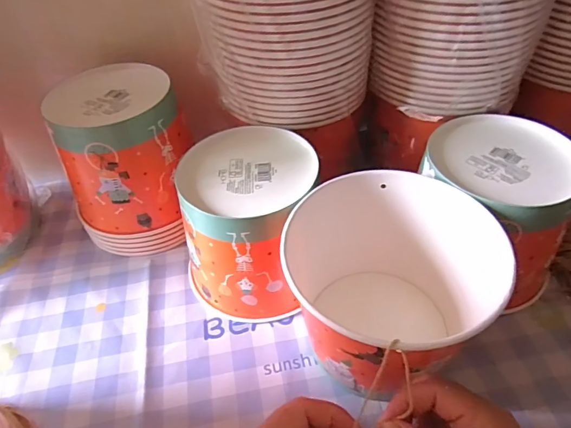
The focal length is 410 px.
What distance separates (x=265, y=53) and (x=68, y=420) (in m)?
0.36

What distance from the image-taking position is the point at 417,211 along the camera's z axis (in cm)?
36.5

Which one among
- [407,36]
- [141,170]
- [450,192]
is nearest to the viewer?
[450,192]

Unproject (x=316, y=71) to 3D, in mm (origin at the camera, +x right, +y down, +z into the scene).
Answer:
(28, -129, 371)

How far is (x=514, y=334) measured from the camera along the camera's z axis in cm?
38.6

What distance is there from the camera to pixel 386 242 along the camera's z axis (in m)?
0.39

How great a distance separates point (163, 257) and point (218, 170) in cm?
15.3

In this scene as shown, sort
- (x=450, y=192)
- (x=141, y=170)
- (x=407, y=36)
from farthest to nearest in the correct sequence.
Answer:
(x=141, y=170) → (x=407, y=36) → (x=450, y=192)

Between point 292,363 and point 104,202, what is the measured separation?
0.26 meters

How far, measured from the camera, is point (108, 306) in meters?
0.44

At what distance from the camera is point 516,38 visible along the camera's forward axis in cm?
36.1

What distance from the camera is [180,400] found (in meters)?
0.36

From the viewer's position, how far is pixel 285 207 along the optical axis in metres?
0.35

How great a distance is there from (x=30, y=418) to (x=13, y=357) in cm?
7.2

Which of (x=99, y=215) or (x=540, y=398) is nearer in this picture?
(x=540, y=398)

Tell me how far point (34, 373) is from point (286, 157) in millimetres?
315

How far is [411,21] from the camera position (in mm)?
369

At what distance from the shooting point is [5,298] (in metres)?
0.45

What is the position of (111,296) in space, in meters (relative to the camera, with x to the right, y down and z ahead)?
(-0.189, 0.090, 0.444)

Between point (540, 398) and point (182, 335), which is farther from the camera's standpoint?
point (182, 335)

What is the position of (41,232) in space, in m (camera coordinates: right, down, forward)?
(-0.311, 0.023, 0.521)

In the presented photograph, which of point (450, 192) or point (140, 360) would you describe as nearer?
point (450, 192)

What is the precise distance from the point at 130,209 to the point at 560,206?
0.41 meters
